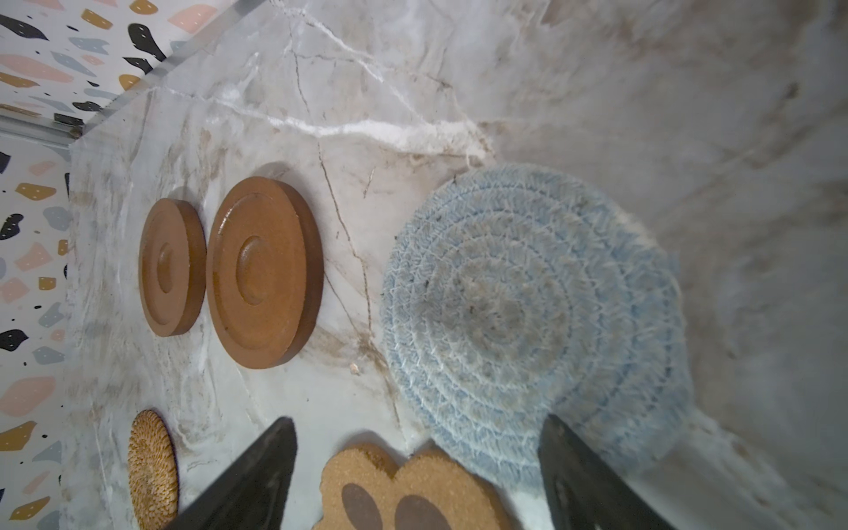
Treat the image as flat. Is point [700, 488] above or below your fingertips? In the image, point [700, 488] is below the fingertips.
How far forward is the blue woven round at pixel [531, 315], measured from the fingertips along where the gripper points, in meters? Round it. Estimated 0.02 meters.
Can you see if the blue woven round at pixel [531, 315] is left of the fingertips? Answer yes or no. No
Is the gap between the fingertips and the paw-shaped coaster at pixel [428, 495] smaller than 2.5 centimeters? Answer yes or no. No
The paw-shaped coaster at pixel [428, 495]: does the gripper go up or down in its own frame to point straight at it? It's down.
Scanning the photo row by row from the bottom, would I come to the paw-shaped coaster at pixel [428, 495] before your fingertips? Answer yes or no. Yes.
